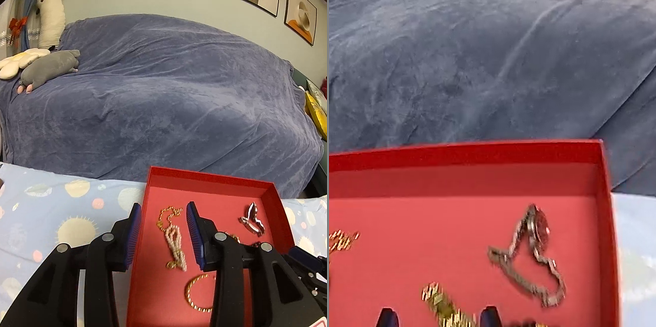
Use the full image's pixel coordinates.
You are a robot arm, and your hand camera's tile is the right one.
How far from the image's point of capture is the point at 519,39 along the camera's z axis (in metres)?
0.605

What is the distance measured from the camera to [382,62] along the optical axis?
648 mm

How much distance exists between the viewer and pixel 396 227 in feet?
0.849

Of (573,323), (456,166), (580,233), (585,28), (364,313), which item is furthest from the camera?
(585,28)

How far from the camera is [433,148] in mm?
246

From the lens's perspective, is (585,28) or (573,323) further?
(585,28)

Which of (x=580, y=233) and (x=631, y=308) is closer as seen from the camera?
(x=631, y=308)

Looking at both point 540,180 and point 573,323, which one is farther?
point 540,180

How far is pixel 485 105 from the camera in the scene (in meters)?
0.659

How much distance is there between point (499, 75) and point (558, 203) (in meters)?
0.424

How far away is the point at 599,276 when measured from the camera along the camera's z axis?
0.665 feet

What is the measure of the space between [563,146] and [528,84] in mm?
422

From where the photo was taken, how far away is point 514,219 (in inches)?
9.75

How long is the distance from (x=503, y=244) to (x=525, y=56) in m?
0.452

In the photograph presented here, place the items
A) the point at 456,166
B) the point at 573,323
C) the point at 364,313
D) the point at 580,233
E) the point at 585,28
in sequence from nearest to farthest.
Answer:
the point at 573,323
the point at 364,313
the point at 580,233
the point at 456,166
the point at 585,28

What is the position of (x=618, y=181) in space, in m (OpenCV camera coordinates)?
(0.243, 0.028, 0.670)

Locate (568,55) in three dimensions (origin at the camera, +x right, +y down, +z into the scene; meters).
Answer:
(0.133, -0.188, 0.601)

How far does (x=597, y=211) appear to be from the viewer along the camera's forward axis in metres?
0.240

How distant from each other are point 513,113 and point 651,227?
45.1 centimetres

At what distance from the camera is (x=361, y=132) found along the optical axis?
72.1 cm

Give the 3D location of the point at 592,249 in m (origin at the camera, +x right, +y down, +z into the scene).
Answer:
(0.064, 0.052, 0.219)

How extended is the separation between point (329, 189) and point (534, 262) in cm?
18.2

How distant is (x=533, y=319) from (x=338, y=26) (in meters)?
0.779
